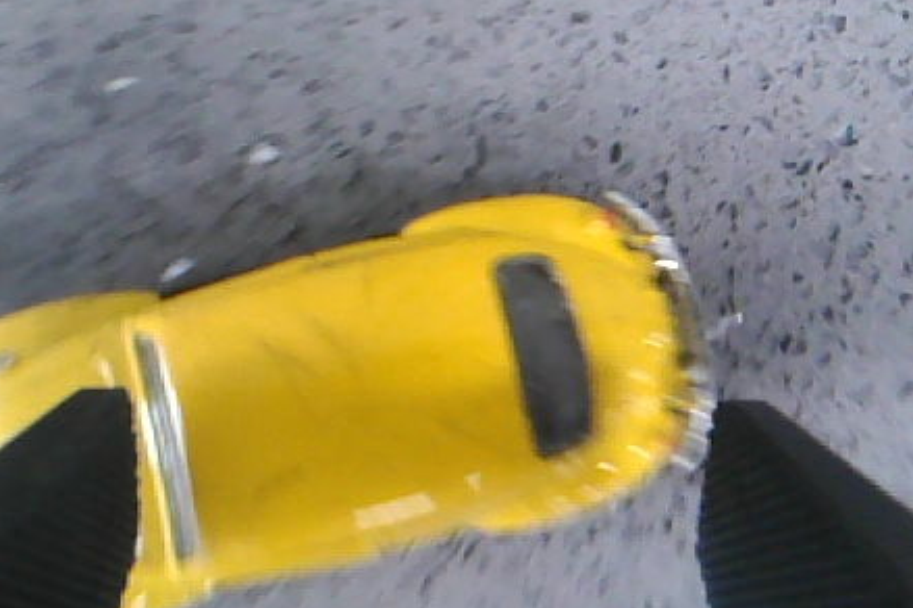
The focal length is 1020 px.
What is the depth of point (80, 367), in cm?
12.3
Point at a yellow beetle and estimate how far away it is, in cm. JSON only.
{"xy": [483, 369], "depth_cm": 12.0}
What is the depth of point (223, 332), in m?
0.12
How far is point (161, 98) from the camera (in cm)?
17.2
